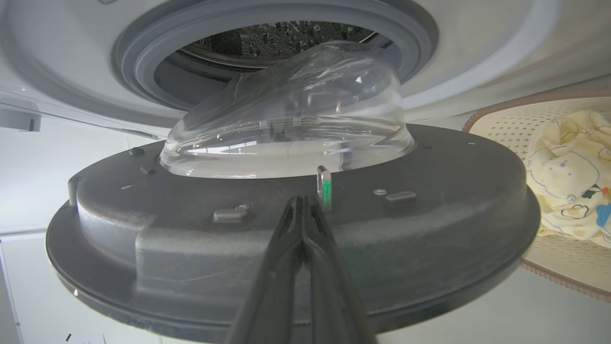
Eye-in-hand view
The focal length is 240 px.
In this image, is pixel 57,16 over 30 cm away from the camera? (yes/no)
no
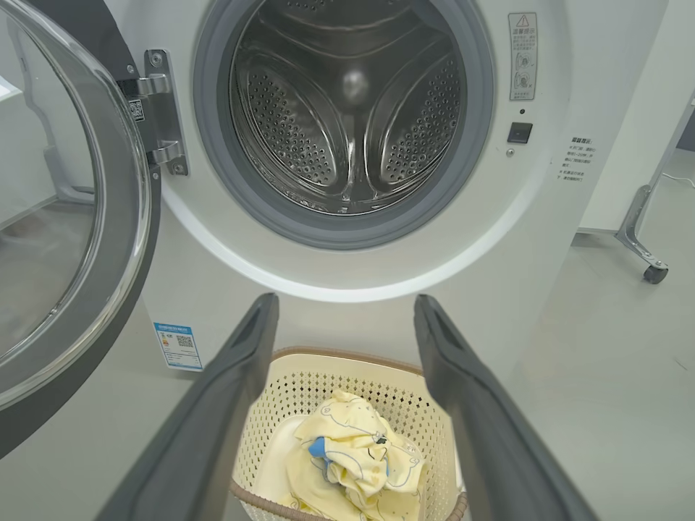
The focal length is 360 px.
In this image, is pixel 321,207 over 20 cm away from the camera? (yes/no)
yes
